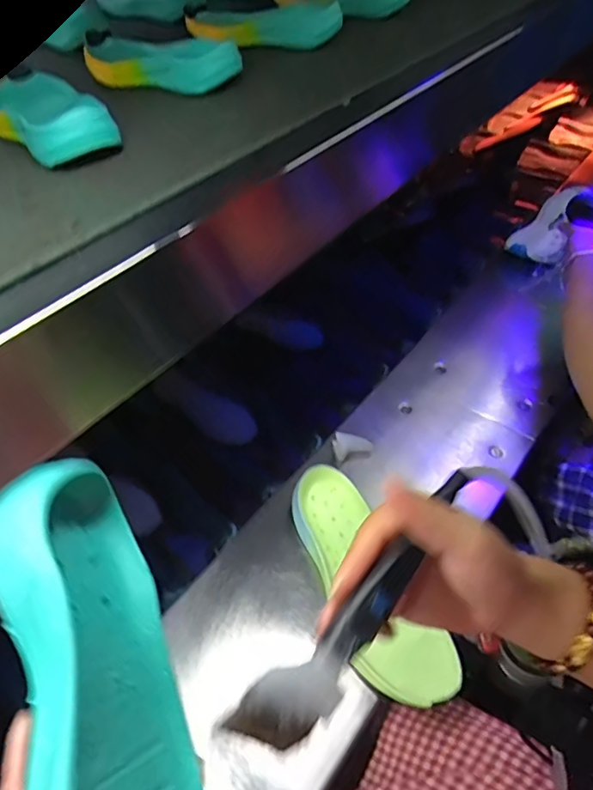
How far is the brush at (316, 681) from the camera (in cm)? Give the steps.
Opposite edges: (468, 478), (226, 731)
Physical span across the view ~ 15.9 cm
Span in pixels = sqrt((468 - 226)**2 + (731 - 478)**2) = 350 px
Focal length ~ 540 px
Depth = focal length * physical span / span in pixels = 540 * 15.9 / 350 = 24.5 cm
